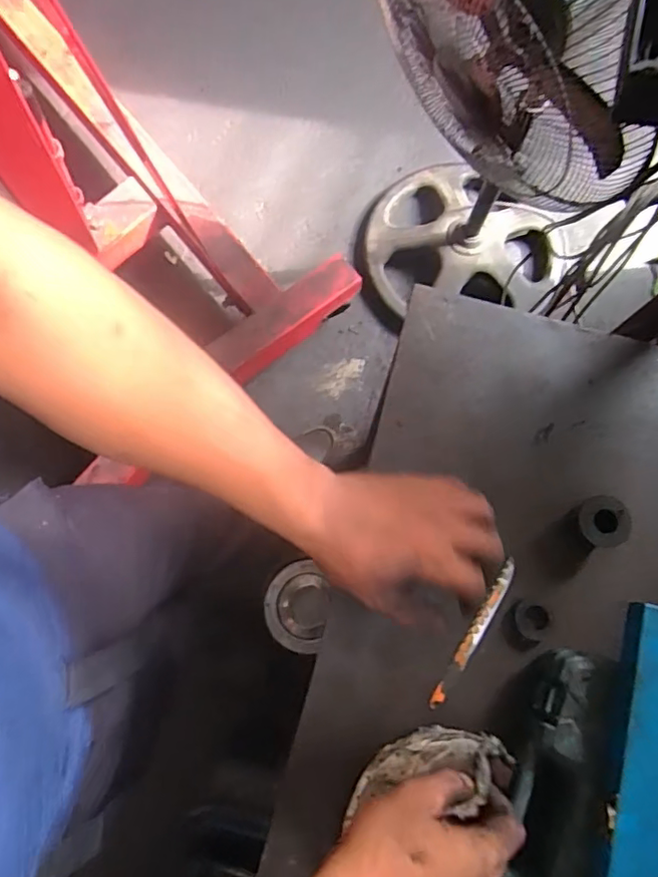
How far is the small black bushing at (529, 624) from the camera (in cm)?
53.5
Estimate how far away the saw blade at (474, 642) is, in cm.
54.0
